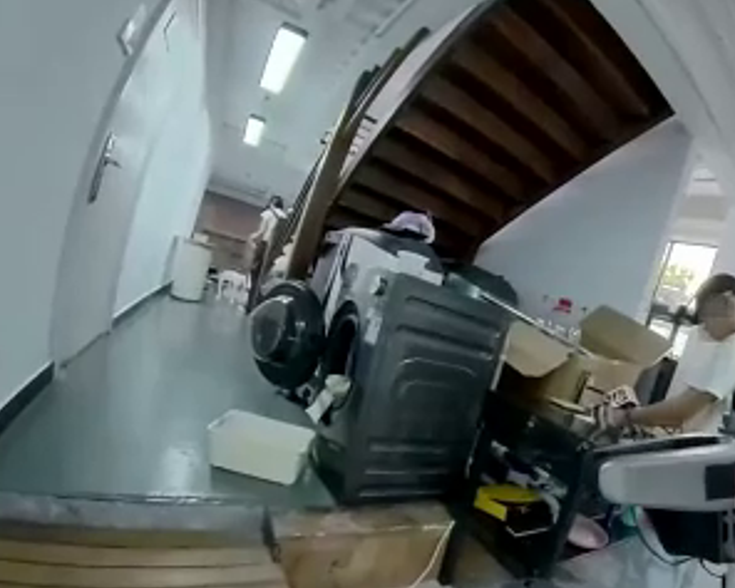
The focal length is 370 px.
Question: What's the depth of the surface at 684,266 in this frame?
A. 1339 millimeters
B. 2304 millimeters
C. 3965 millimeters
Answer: B

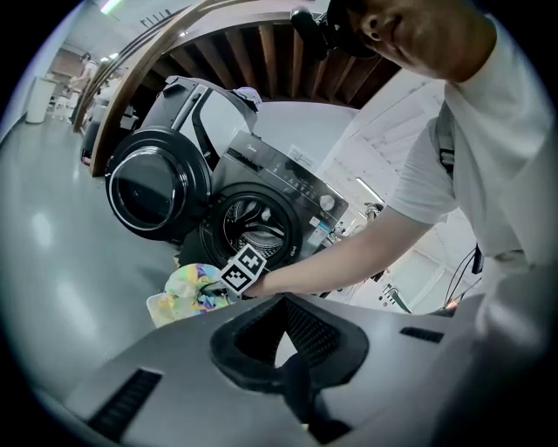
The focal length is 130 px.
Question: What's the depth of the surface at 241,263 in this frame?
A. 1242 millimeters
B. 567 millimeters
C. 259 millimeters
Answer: C

